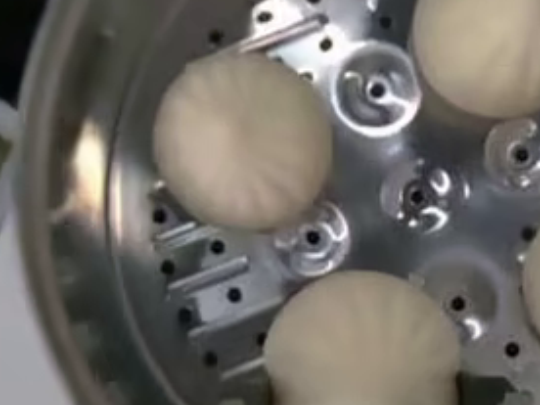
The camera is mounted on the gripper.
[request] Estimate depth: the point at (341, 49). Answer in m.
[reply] Approximately 0.302 meters.
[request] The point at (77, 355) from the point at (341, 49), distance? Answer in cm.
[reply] Approximately 17.4 centimeters.
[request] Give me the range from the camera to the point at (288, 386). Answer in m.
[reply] Approximately 0.227 meters.
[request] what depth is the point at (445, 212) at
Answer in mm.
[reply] Approximately 276 millimeters.
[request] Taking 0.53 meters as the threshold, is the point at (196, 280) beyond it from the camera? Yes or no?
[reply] No.
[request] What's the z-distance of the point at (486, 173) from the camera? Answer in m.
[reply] Approximately 0.273 meters.
